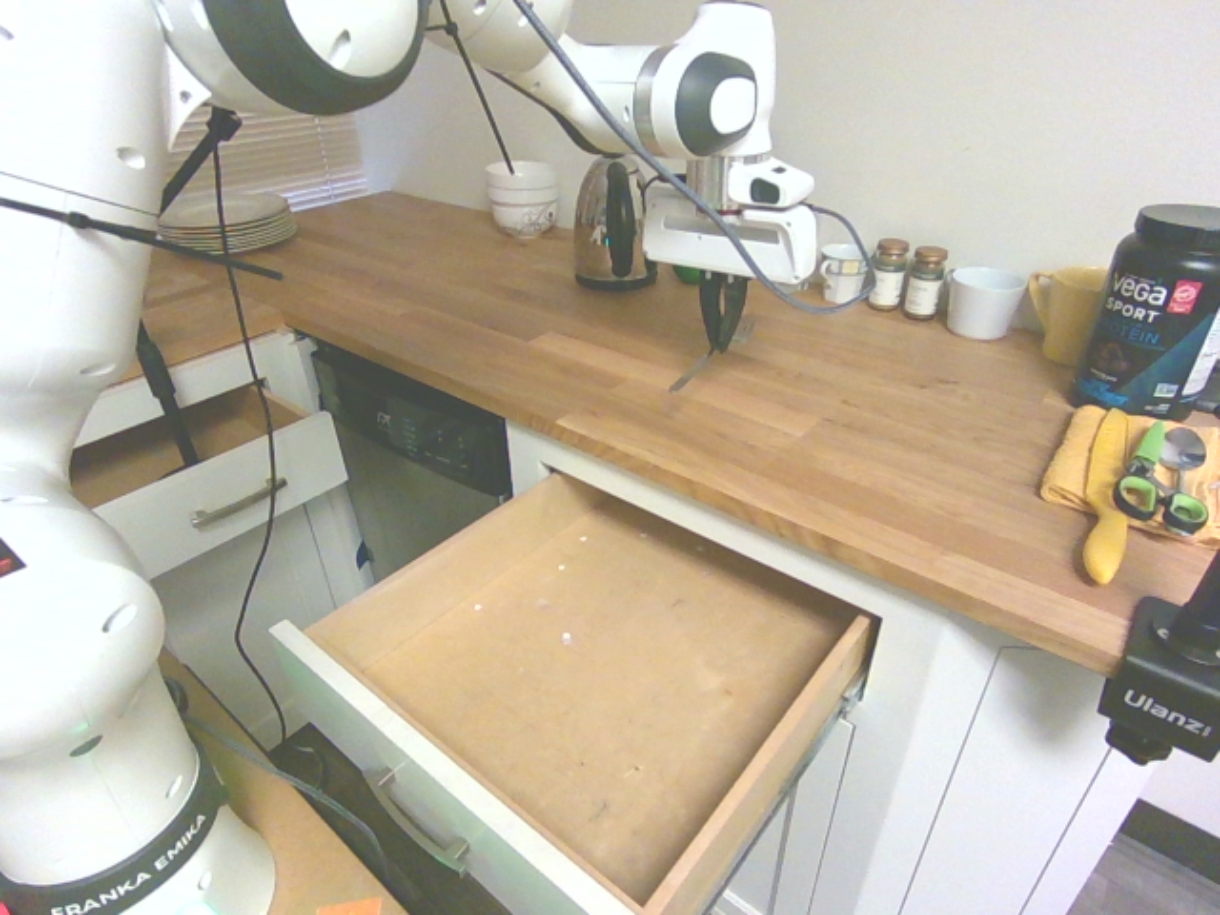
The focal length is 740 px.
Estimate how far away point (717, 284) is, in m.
0.827
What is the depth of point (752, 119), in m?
0.680
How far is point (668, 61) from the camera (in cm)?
63.4
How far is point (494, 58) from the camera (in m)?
0.495
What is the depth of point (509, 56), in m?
0.494
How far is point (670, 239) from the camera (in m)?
0.830
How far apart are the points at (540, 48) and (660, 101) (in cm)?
17.1
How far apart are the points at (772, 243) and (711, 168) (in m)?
0.097
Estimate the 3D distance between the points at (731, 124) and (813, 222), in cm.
14.5
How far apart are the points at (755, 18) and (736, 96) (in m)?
0.084
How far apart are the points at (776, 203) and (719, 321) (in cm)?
16.4
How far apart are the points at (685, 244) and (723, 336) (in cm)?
11.2
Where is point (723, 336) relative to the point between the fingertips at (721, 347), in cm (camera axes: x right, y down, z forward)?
-0.1, -1.0, -2.1
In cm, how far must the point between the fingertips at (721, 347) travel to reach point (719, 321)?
3.4
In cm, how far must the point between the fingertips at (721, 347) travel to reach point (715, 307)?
5.3
